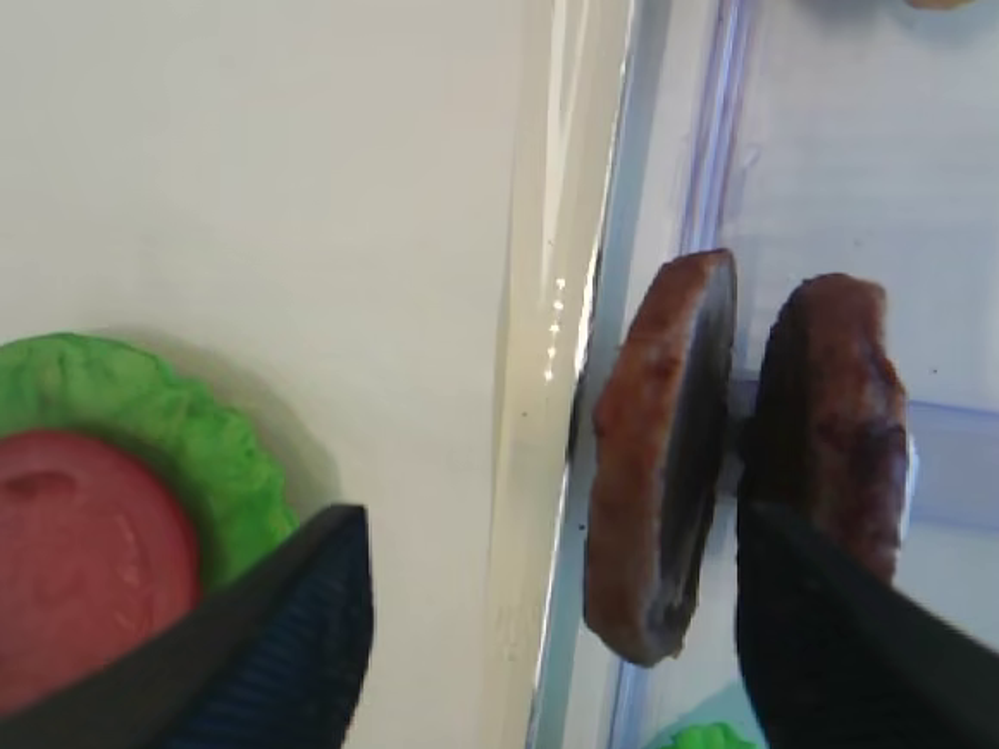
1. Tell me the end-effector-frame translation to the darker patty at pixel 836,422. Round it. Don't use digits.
Five centimetres right / one centimetre up / two centimetres forward
